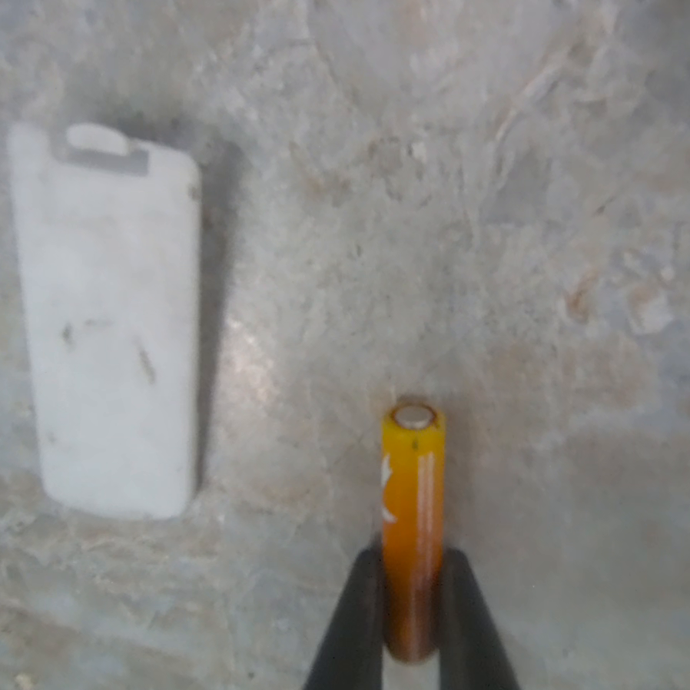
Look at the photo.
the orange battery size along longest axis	4 cm
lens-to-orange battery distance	8 cm
